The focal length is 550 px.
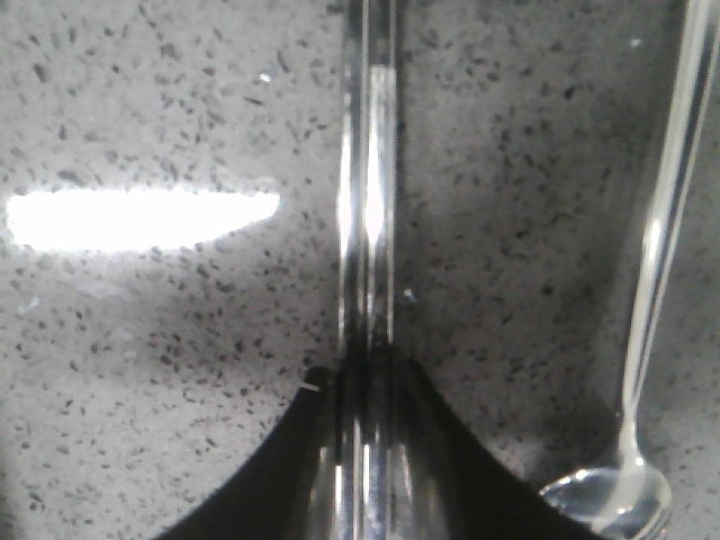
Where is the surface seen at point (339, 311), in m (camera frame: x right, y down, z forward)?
(-0.004, 0.012, 0.121)

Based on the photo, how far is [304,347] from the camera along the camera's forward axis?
12.4 cm

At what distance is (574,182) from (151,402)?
0.10m

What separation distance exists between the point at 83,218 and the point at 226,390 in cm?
4.8

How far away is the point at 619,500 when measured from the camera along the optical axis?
13.9cm

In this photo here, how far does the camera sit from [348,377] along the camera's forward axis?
0.12 metres

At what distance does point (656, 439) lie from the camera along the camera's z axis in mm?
134

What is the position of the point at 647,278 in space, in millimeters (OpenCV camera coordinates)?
(63, 5, 121)

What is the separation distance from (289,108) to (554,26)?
0.05m

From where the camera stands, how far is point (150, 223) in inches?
4.48

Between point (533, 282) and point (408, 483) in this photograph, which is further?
point (533, 282)

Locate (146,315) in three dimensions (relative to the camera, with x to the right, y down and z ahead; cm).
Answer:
(-4.5, 1.3, 12.0)

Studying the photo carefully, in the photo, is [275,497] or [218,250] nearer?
[275,497]

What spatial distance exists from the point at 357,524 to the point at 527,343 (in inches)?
2.35

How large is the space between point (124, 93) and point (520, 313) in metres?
0.09

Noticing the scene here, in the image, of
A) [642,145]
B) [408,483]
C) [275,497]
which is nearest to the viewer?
[275,497]

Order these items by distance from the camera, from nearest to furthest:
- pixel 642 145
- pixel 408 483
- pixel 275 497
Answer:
pixel 275 497, pixel 408 483, pixel 642 145

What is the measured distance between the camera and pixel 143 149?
0.11 m

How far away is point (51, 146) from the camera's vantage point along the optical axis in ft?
0.36

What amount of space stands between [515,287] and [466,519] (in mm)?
65

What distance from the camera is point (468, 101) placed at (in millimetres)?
109

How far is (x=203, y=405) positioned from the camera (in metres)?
0.13

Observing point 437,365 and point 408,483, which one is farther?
point 437,365
